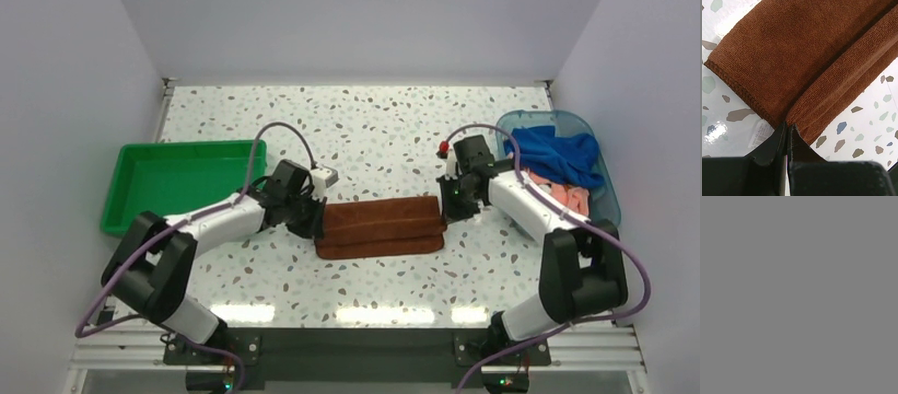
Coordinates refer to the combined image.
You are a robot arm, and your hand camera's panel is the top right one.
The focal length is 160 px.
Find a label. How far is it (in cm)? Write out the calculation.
Location: (759, 136)
Opposite edges: (748, 144), (769, 124)
Span in the image = sqrt((769 - 748)**2 + (144 - 124)**2) = 29 px
Physical span ~ 3.0 cm
Distance from the camera = focal length * physical span / span in the image = 160 * 3.0 / 29 = 16.6 cm
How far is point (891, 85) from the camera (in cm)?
21.5
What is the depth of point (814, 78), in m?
0.165
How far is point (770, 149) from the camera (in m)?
0.084
